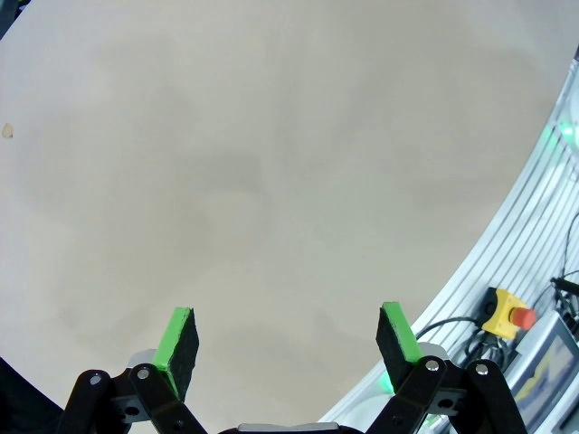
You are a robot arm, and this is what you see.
I need to know which of the point at (x=298, y=207) and the point at (x=349, y=405) is farther from the camera. point at (x=349, y=405)
What is the true 3D distance from the point at (x=322, y=111) to the point at (x=349, y=405) (cm)? 48.4
What is the Euclidean distance between the point at (x=232, y=342) and the point at (x=265, y=368) (cm)? 4.9
does the camera sit more than 60 cm from the point at (x=61, y=272)
True or false? false
i need the depth for the point at (x=260, y=340)
Use cm. 32.8
Checking: how far is the point at (x=61, y=272) from the point at (x=298, y=207) (cm)? 25.7
For this image, determine the depth of the point at (x=265, y=368). Use cm. 33.4
What's the z-distance of the point at (x=322, y=111) from the camera (cm)? 30.4
